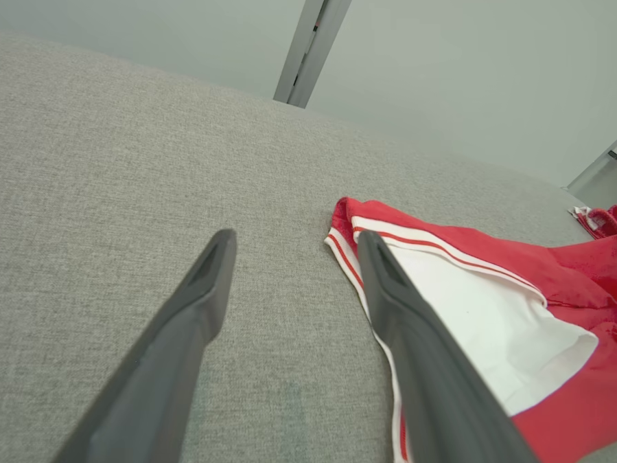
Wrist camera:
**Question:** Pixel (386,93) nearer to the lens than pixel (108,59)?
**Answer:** no

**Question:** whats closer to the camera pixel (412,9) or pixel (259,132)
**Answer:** pixel (259,132)

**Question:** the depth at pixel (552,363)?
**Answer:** ~22.0 cm

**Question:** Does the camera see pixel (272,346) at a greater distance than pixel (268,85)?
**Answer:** no

